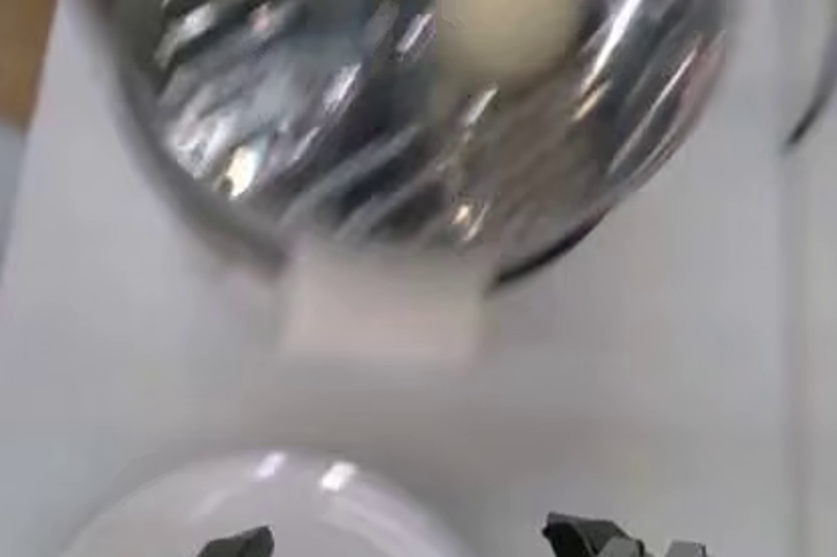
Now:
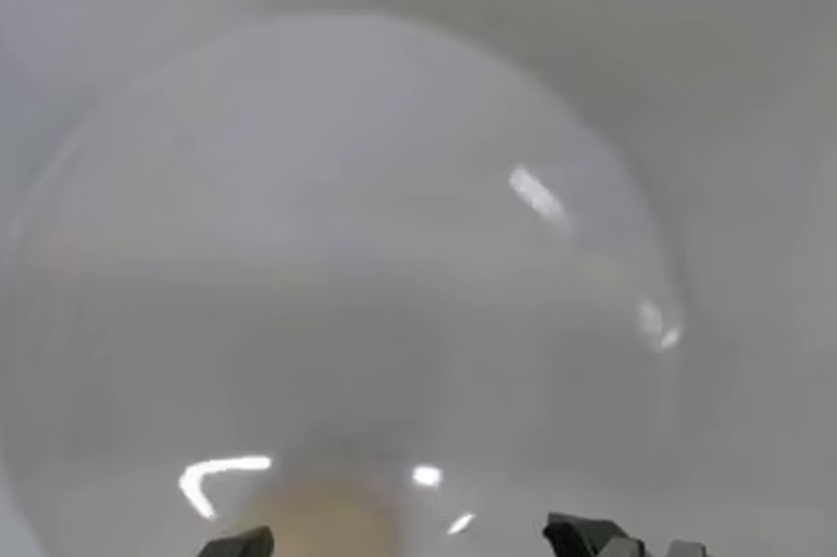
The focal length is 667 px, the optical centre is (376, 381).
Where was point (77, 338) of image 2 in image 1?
out of view
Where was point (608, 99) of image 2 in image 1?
[444, 486]
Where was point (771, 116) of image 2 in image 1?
[562, 490]
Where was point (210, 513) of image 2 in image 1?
out of view
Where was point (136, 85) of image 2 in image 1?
[104, 497]
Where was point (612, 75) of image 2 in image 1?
[446, 469]
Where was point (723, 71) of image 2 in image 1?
[526, 461]
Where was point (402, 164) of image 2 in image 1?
[293, 546]
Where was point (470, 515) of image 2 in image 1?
out of view
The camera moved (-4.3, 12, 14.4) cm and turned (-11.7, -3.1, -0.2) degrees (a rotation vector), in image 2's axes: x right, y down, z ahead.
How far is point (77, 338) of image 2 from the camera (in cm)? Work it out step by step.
In image 1: out of view, so can't triangulate
Depth ≈ 30.8 cm
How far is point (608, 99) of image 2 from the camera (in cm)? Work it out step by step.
In image 1: (444, 486)
Lens distortion: small
Without the rotation = (444, 486) rotated by (11.7, 3.1, 0.2) degrees = (480, 349)
Parallax in y = 349 - 99 = 250 px
Pixels from centre = 349 - 381 = -32 px
Depth = (focal length × move down - pixels from centre × move ahead) / parallax = (667 × 12 - (-32) × 14.4) / 250 = (8004 - (-460.8)) / 250 = 8464.8 / 250 = 33.9 cm
